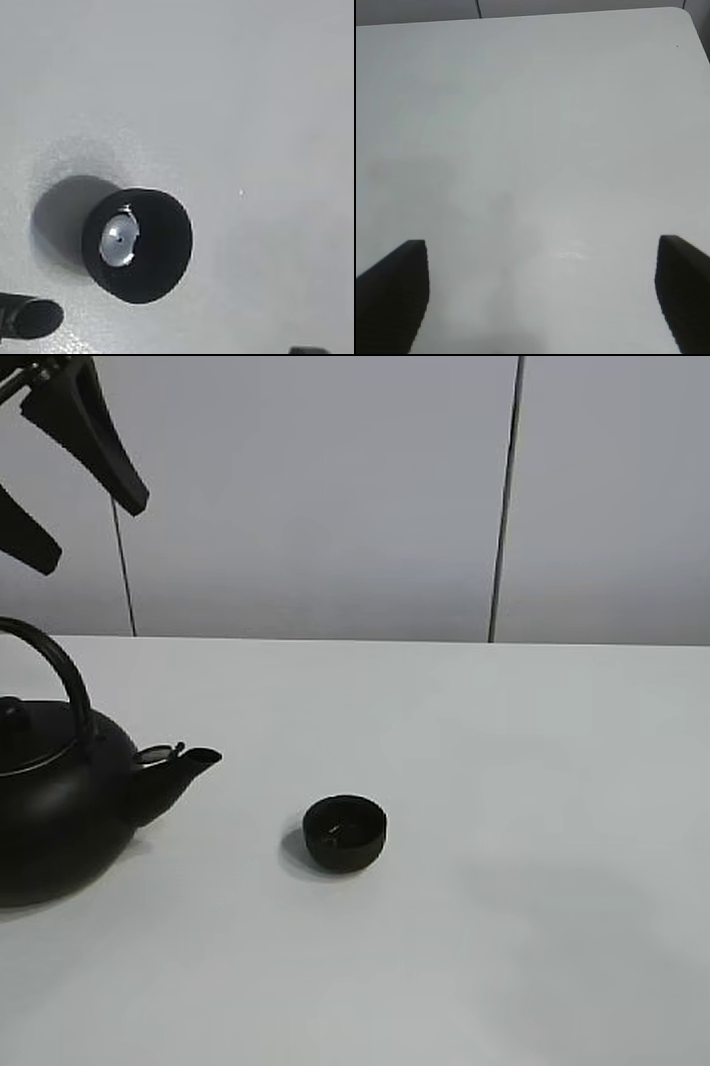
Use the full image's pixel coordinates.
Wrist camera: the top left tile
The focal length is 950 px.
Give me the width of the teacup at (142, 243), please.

Maybe 3.8 cm.

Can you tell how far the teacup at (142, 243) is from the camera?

Estimated at 32.6 cm.

